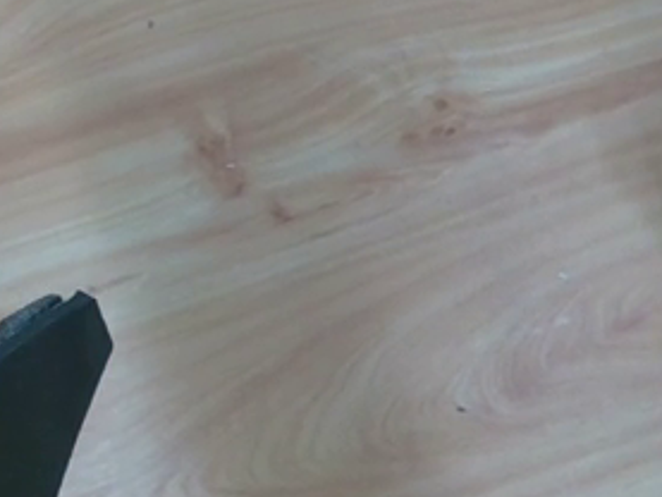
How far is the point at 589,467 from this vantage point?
411 millimetres

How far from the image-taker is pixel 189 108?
40.1 cm

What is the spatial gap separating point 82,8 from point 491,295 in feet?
0.638

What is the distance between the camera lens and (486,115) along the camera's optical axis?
415 millimetres

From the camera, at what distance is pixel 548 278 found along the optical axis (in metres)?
0.414

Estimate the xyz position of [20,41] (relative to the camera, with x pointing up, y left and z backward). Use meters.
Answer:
(0.079, 0.117, -0.395)

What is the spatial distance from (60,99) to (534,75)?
0.188m

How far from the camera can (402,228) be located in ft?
1.339

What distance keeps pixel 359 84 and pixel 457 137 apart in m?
0.045

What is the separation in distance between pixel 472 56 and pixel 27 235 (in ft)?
0.614

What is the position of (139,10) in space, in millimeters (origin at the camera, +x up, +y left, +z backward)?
(93, 74, -401)

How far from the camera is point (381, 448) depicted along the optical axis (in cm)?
40.2

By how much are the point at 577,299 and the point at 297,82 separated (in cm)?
14.2

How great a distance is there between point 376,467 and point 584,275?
113 millimetres

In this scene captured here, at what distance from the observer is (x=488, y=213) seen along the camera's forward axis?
413 mm

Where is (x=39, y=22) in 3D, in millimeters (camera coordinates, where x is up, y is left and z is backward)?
(87, 111, -396)

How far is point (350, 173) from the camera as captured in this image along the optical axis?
1.336 feet

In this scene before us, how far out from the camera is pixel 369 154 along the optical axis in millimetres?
409
